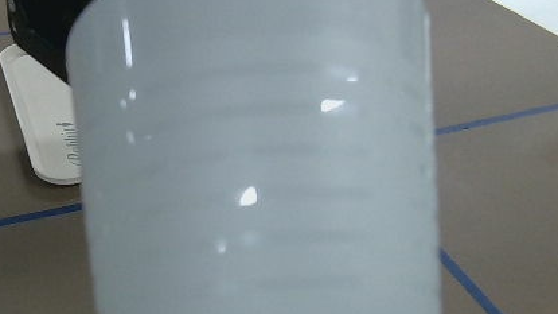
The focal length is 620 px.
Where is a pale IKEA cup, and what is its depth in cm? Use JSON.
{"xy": [250, 80], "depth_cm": 14.3}
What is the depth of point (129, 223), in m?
0.153
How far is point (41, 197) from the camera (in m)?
0.566
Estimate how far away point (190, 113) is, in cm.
14.5
